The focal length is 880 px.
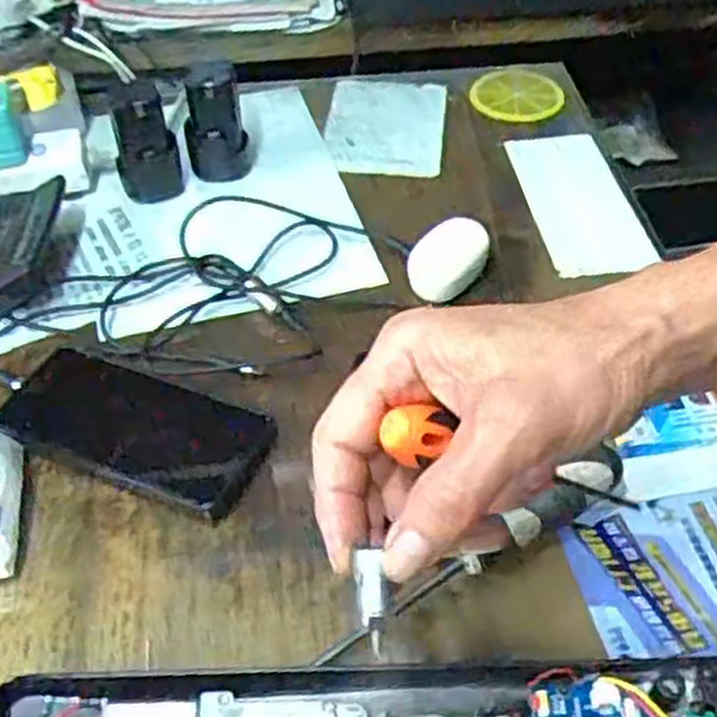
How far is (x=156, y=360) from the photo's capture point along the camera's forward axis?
59.1 cm

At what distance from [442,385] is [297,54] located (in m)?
0.625

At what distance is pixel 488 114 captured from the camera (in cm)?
81.0

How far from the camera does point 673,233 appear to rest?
3.637 feet

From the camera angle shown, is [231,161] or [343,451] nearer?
[343,451]

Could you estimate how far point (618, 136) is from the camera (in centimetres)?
104.3

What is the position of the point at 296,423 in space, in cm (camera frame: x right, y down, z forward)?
(-3.8, 4.0, 53.8)

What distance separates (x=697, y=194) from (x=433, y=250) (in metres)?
0.599

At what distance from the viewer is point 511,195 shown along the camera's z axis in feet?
2.396

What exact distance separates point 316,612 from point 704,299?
0.884ft

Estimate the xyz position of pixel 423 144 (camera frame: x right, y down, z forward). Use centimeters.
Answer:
(5.6, -18.4, 76.4)

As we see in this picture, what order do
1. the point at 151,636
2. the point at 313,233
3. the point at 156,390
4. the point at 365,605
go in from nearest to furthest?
the point at 365,605, the point at 151,636, the point at 156,390, the point at 313,233

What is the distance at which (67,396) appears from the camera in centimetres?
55.8

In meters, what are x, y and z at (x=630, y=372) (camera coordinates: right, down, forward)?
(0.087, 0.005, 0.285)

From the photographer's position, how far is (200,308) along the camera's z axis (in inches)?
24.67

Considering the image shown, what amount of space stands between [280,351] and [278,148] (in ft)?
0.814

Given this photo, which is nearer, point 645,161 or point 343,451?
point 343,451

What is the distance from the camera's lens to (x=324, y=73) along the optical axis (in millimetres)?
846

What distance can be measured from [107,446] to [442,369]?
31.0cm

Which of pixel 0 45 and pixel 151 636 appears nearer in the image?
pixel 151 636

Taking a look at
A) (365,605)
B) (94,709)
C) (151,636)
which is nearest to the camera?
(365,605)

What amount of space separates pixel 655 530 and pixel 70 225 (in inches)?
19.57

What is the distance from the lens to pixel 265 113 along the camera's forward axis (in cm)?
80.1
